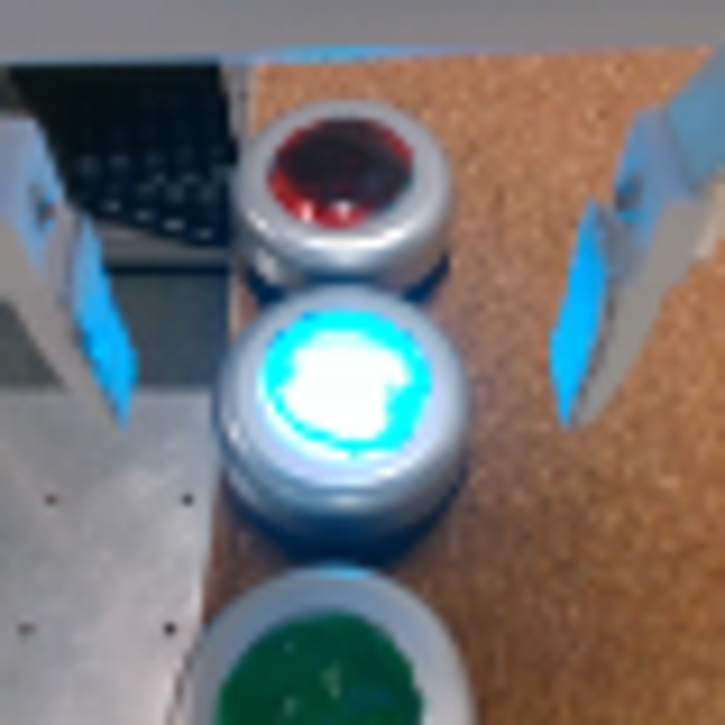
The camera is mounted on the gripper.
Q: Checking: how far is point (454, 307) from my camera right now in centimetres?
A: 31.0 centimetres
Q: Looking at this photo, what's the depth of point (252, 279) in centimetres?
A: 30.3 centimetres
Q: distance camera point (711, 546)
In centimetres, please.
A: 26.7 centimetres
